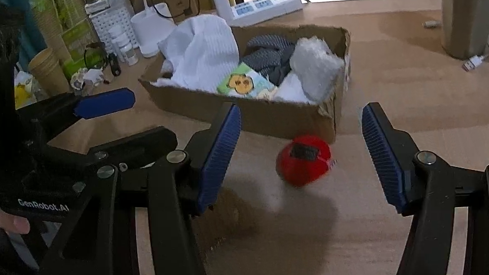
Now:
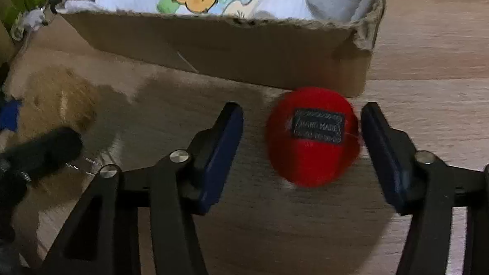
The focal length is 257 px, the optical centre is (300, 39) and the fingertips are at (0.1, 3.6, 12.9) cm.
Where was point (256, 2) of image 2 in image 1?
[276, 89]
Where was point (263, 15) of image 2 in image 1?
[279, 99]
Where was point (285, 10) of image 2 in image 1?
[291, 95]
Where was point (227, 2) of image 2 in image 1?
[260, 89]
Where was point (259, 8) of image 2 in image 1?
[277, 94]
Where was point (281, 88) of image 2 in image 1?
[288, 139]
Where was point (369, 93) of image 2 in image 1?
[338, 141]
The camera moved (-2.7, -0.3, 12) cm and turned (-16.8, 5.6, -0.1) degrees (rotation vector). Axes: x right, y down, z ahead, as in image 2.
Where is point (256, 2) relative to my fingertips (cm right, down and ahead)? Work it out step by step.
Same point in image 1: (276, 89)
Lens distortion: too large to triangulate
Depth by eye ≈ 16.5 cm
Right of the camera = (x − centre x) × depth / focal length = (256 − 300) × 16.5 / 257 = -2.8 cm
Down from the camera = (y − centre y) × depth / focal length = (2 − 39) × 16.5 / 257 = -2.4 cm
Offset = (right, down, depth) − fingertips = (-2.8, -2.4, 16.5) − (0.1, 3.6, 12.9) = (-2.9, -6.0, 3.6) cm
Would closing now pinch that exact spot? no
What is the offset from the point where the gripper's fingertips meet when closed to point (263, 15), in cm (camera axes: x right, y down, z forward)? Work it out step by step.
Same point in image 1: (279, 99)
Lens distortion: small
Without the rotation = (279, 99) rotated by (16.8, -5.6, 0.1) degrees = (254, 23)
Disparity in x = 254 − 263 = -9 px, too small to triangulate
Depth by eye ≈ 13.6 cm
Right of the camera = (x − centre x) × depth / focal length = (263 − 300) × 13.6 / 257 = -2.0 cm
Down from the camera = (y − centre y) × depth / focal length = (15 − 39) × 13.6 / 257 = -1.3 cm
Offset = (right, down, depth) − fingertips = (-2.0, -1.3, 13.6) − (0.1, 3.6, 12.9) = (-2.1, -4.9, 0.7) cm
Would closing now pinch that exact spot? no
